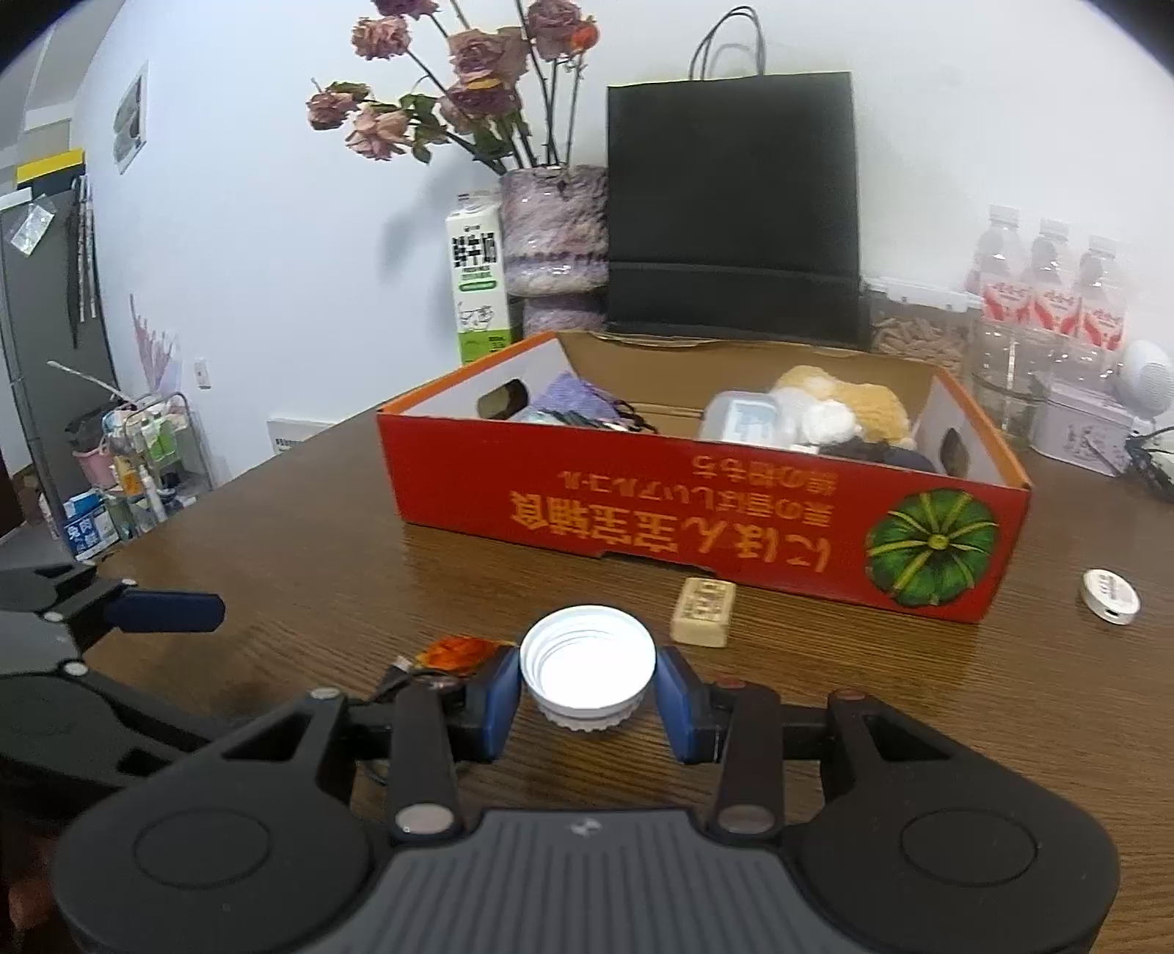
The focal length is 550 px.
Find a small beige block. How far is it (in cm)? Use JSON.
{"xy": [702, 621], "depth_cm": 21.4}
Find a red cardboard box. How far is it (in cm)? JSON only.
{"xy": [660, 514], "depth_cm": 24.5}
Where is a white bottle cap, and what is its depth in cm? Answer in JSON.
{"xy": [587, 665], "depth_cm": 14.8}
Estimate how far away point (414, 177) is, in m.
0.693
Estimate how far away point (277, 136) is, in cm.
75.7
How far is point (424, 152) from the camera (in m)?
0.486
